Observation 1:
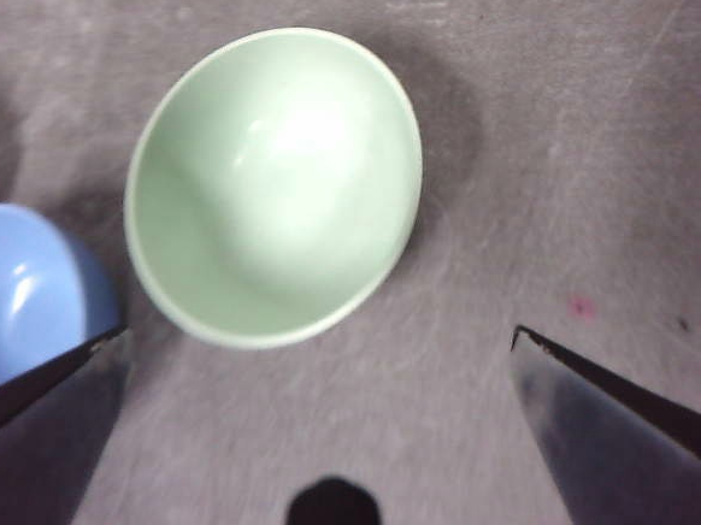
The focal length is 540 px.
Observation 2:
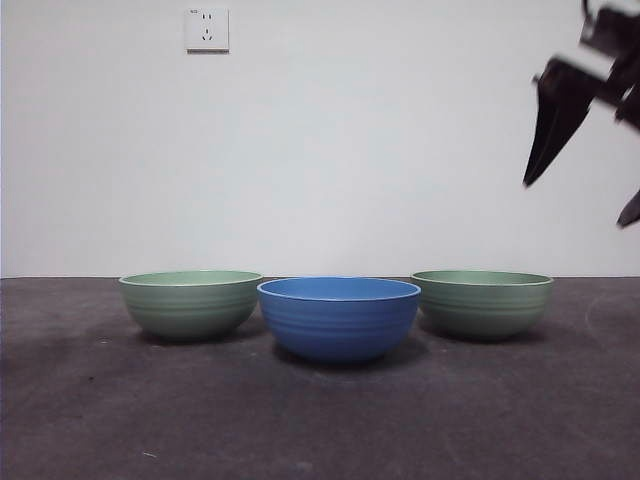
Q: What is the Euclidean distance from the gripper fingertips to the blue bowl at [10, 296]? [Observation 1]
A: About 27.3 centimetres.
